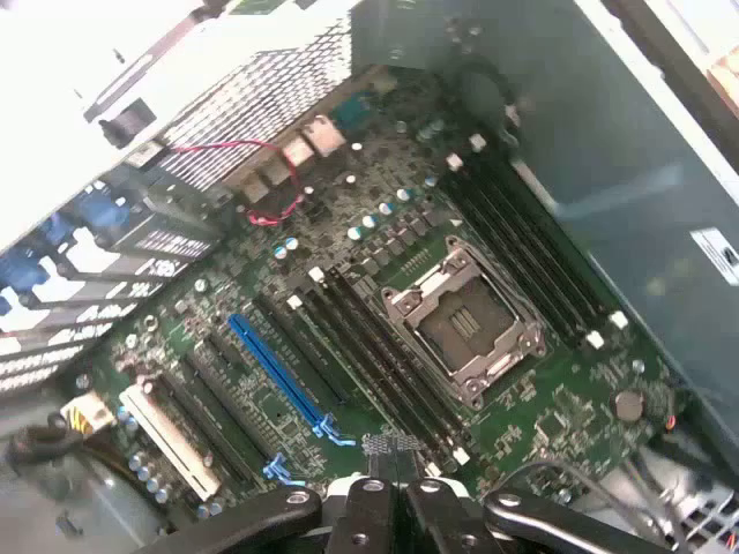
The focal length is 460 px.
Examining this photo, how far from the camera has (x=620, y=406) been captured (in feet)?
1.018

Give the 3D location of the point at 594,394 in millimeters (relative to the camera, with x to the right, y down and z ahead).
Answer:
(156, 77, 313)

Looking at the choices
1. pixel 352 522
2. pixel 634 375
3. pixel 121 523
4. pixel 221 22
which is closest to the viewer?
pixel 352 522

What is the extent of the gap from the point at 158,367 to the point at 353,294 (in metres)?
0.143

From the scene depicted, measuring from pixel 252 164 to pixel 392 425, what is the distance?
0.650 feet

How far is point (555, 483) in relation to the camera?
0.309 meters

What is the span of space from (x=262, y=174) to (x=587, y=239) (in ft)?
0.719

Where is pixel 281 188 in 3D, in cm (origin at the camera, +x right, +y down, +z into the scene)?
(-6.0, -6.4, 31.1)

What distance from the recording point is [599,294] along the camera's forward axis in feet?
1.026

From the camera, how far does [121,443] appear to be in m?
0.309

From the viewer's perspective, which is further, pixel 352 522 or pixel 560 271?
pixel 560 271

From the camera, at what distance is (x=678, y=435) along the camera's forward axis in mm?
305

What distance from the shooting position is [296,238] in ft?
1.024

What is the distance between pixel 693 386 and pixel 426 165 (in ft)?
0.755

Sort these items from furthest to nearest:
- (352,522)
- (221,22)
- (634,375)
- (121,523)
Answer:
(634,375)
(121,523)
(221,22)
(352,522)

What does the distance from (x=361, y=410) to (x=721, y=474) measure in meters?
0.240

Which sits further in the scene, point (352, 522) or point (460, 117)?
point (460, 117)

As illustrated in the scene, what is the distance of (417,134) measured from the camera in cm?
31.1

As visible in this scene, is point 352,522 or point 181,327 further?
point 181,327

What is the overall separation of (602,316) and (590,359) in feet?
0.101

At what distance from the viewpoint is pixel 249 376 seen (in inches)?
12.27

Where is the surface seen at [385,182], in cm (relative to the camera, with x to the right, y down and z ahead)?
(1.1, -6.8, 31.3)

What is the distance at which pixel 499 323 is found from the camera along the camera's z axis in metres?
0.315
